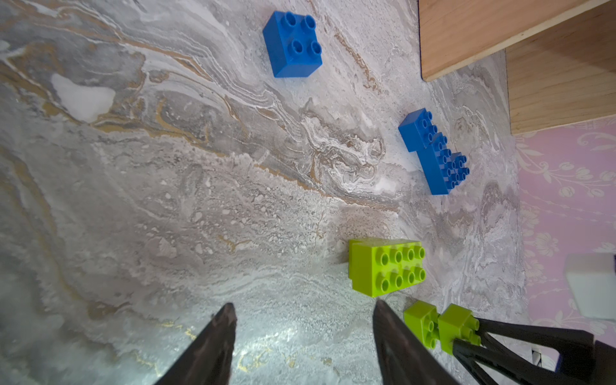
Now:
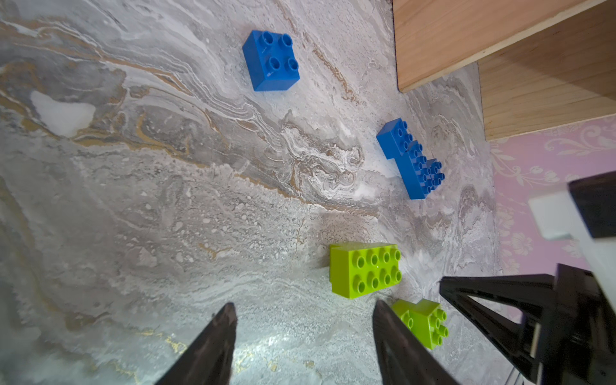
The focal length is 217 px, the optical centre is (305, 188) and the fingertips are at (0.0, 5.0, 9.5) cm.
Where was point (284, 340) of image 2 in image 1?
[302, 337]
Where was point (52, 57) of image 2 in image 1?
[72, 38]
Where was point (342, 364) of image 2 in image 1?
[360, 363]
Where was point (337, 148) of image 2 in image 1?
[358, 139]
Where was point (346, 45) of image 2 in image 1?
[369, 30]
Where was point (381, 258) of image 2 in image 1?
[405, 255]
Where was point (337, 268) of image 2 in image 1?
[358, 264]
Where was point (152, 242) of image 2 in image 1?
[172, 233]
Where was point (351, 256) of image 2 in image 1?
[374, 253]
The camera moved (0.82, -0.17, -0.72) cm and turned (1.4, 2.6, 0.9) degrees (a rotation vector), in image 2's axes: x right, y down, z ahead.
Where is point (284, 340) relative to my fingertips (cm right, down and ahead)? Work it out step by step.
Match in image 1: (302, 337)
Lens distortion: small
With the camera's turn undone = (302, 337) rotated by (-1.4, -2.6, -0.9) degrees = (294, 345)
Parallax in x = 294 - 284 = 10 px
Pixels from centre = 294 - 305 = -11 px
Depth = (focal length * move right - pixels from centre * move ahead) / parallax = (217 * 0.82 - (-11) * (-0.72)) / 10 = (177.94 - 7.92) / 10 = 170.02 / 10 = 17.0 cm
Right of the camera ~ -1.7 cm
Down from the camera ~ 11.2 cm
From the fingertips = (right, down, depth) - fingertips = (-1.7, 11.2, 17.0) - (0.0, 5.0, 9.5) = (-1.7, 6.2, 7.5) cm
Would closing now pinch that exact spot? no
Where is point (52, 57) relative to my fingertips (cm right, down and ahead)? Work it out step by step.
Match in image 1: (72, 38)
Lens distortion: small
With the camera's turn undone = (72, 38) rotated by (-1.4, -2.6, -0.9) degrees = (52, 42)
Parallax in y = 42 - 57 = -15 px
Pixels from centre = 42 - 188 = -146 px
Depth = (focal length * move down - pixels from centre * move ahead) / parallax = (217 * (-0.17) - (-146) * (-0.72)) / (-15) = (-36.89 - 105.12) / (-15) = -142.01 / (-15) = 9.5 cm
Right of the camera ~ -11.1 cm
Down from the camera ~ -5.4 cm
From the fingertips = (right, down, depth) - fingertips = (-11.1, -5.4, 9.5) - (0.0, 5.0, 9.5) = (-11.1, -10.4, 0.0) cm
Would closing now pinch that exact spot? no
